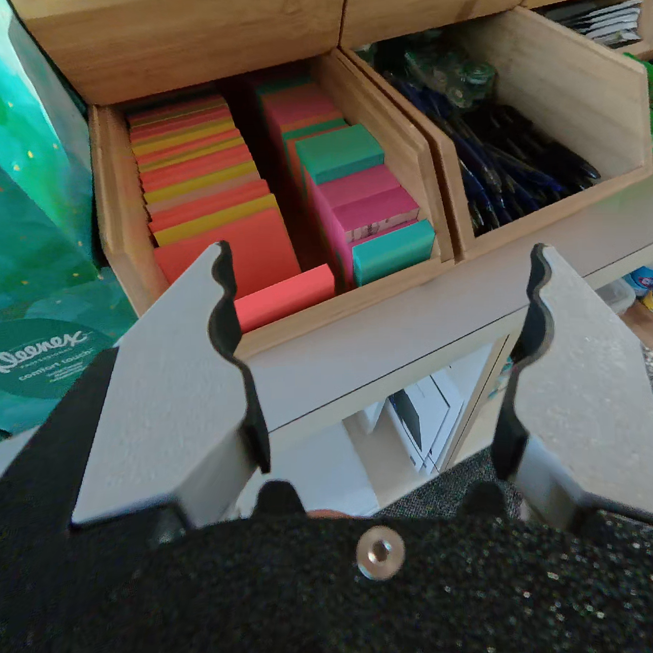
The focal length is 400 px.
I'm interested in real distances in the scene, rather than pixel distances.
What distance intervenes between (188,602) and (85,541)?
0.068 ft

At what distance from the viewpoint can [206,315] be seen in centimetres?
10.0

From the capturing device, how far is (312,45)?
27.8 cm

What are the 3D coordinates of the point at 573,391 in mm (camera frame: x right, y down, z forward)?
(48, 12, 72)

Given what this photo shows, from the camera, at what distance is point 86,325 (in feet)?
0.790

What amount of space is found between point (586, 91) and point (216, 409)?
37.0cm

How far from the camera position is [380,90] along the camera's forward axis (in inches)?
10.19

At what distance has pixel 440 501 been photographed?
101.7 centimetres

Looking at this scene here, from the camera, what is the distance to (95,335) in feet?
0.820

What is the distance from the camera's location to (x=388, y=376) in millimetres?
286

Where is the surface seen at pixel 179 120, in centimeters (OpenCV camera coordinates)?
(-11.5, -16.9, 32.3)

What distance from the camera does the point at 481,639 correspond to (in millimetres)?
45

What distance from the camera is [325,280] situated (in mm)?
232

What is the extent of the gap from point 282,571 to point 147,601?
1.5 centimetres

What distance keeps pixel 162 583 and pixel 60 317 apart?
21.1cm

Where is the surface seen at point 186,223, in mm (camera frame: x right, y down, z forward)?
(-85, -68, 260)

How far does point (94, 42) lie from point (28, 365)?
0.605ft
